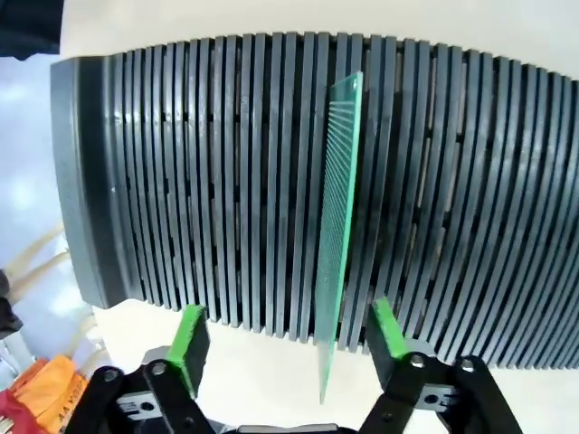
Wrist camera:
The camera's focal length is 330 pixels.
Depth reading at point (479, 27)?
It's about 0.132 metres away.

Please tell me the depth of point (490, 89) as seen from the camera.
Its depth is about 0.125 metres.

Roughly how far is point (490, 89) from point (374, 326) in the actual scene?
I'd say 0.121 metres.

Do you think point (374, 326) or point (365, 193) is closer to the camera?
Pretty sure it's point (374, 326).

